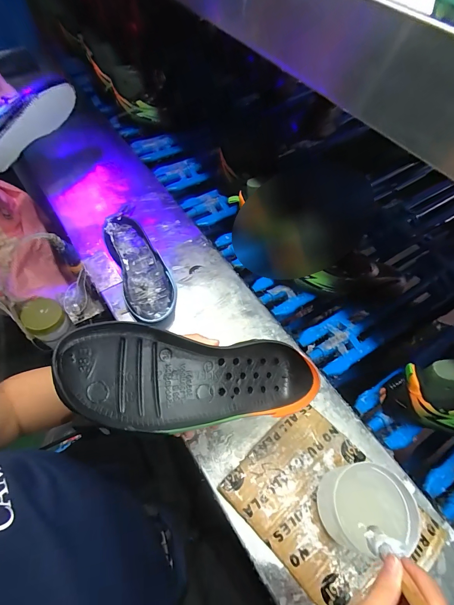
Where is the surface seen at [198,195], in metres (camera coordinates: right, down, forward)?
(-0.074, -0.261, 0.784)

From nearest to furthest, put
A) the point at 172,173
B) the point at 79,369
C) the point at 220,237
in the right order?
the point at 79,369 → the point at 220,237 → the point at 172,173

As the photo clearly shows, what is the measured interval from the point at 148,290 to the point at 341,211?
0.550 m

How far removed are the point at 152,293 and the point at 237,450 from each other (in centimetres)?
29.9

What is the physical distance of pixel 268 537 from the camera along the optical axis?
1.215ft

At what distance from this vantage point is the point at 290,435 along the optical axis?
439mm

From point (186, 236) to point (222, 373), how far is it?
40.3 centimetres

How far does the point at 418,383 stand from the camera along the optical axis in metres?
0.429

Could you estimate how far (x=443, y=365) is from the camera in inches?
16.40

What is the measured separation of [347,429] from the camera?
45.9 centimetres

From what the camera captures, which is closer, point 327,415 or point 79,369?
point 79,369

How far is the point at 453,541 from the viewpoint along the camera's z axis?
392mm

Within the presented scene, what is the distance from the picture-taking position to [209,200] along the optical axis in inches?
30.27

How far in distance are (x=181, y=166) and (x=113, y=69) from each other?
28.0cm

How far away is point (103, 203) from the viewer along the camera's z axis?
0.681 meters

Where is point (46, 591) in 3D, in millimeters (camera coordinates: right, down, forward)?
(-113, 181, 173)

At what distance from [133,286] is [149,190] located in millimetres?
283

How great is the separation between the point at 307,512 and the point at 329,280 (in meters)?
0.384

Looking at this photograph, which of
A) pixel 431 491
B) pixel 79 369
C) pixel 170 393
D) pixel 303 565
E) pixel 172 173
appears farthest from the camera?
pixel 172 173

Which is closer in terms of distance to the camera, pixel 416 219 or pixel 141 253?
pixel 141 253

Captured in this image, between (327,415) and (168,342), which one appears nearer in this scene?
(168,342)

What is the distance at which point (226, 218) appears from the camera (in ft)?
2.491

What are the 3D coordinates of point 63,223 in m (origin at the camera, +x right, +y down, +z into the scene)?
(-0.337, -0.160, 0.629)
